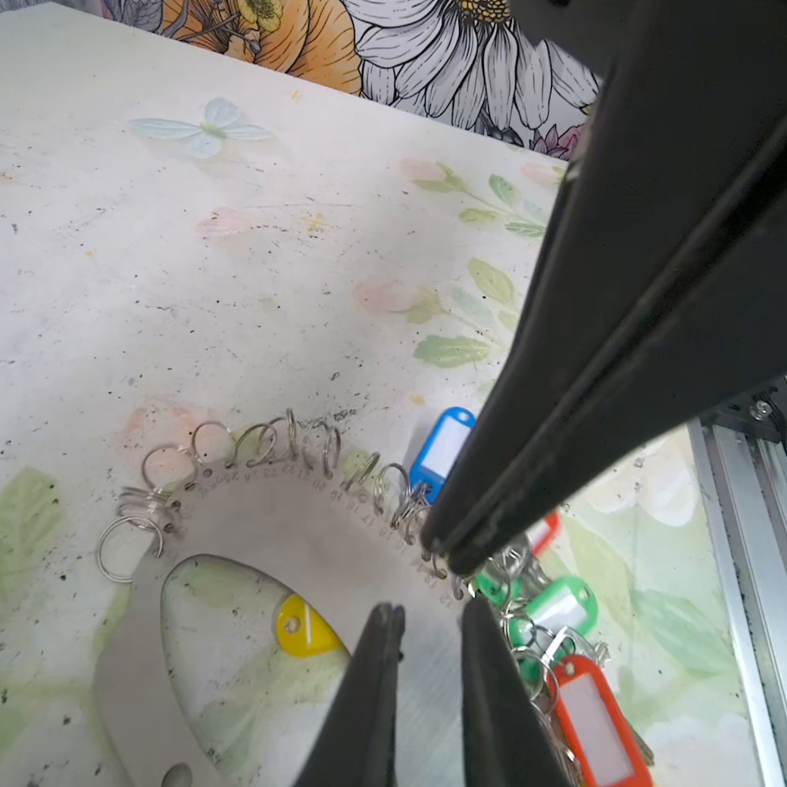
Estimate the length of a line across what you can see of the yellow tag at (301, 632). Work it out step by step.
Real size ≈ 2.4 cm
Opposite edges: (278, 609), (322, 653)
Size in the image = √((322 − 278)² + (653 − 609)²) = 62 px
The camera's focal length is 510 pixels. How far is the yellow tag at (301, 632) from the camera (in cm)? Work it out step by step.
Depth = focal length × real size / size in the image = 510 × 2.4 / 62 = 19.7 cm
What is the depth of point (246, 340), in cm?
30.1
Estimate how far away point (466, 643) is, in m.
0.082
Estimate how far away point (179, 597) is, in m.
0.202
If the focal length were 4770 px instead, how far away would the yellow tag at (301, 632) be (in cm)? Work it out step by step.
Depth = focal length × real size / size in the image = 4770 × 2.4 / 62 = 184.6 cm
